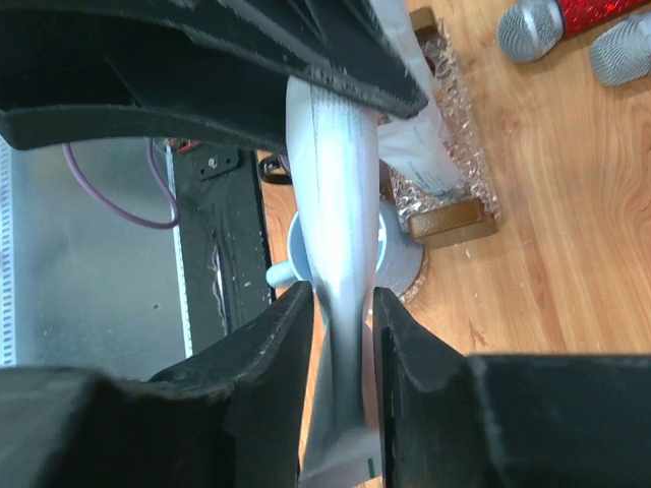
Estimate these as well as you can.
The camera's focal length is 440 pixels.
Operator: Measure the gap from the fingertips to the red microphone at (541, 20). (in centimetres) Leave out the unit.
Robot: 32.3
